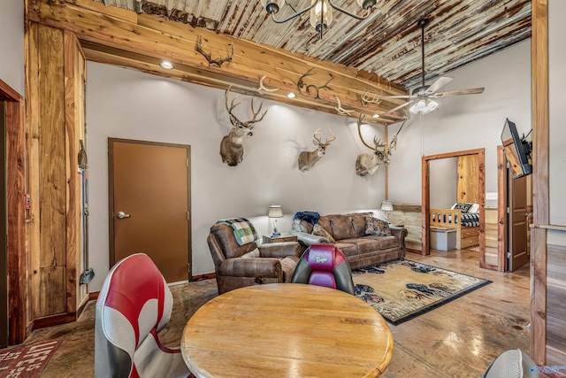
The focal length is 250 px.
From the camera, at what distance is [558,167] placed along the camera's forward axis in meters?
1.73

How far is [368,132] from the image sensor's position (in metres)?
6.01

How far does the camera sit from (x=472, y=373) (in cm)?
183

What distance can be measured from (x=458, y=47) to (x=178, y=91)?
454 cm

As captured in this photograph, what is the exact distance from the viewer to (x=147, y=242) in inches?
140

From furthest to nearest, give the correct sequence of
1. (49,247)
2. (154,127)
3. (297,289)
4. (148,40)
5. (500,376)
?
(154,127) → (148,40) → (49,247) → (297,289) → (500,376)

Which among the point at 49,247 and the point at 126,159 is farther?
the point at 126,159

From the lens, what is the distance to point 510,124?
217 centimetres

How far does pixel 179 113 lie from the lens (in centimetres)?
383

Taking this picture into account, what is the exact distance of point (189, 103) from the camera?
391 centimetres

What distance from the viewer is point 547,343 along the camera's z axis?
179 centimetres

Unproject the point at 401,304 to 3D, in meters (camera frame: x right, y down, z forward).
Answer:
(1.38, 1.34, 2.91)

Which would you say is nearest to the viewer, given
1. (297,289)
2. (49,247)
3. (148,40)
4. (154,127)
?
(297,289)

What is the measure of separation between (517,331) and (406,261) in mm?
2394

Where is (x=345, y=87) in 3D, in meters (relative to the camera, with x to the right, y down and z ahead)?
(1.13, -1.84, 4.55)

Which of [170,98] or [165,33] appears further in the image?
[170,98]

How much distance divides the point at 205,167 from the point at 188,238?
44.4 inches

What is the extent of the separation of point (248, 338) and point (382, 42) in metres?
4.32

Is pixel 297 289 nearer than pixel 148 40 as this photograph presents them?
Yes

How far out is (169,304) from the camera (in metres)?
1.42

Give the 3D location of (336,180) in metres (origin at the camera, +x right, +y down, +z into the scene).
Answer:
(1.16, -0.19, 5.47)

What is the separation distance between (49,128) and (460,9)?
16.3 feet

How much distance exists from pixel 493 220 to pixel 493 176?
77 cm
